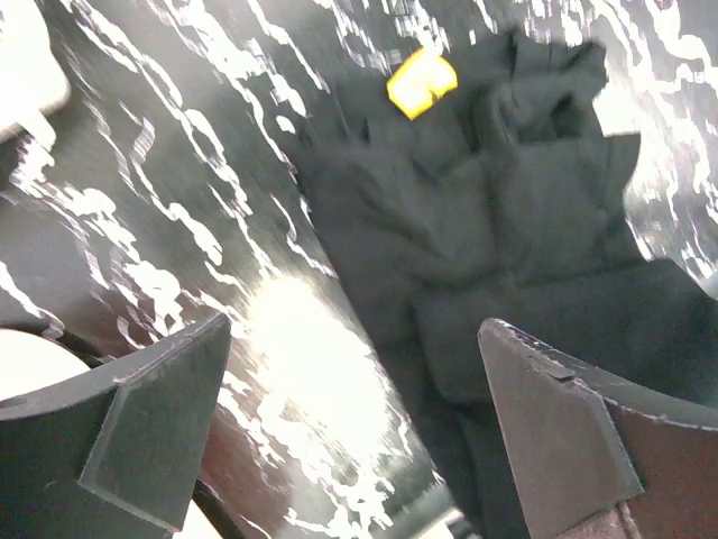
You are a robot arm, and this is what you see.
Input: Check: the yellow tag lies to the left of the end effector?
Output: No
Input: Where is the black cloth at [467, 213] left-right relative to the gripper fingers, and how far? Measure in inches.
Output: 3.5 in to the right.
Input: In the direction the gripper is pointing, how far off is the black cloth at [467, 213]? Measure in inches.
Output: Looks like 7.6 in.
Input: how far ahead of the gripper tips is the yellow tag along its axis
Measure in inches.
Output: 10.5 in forward.
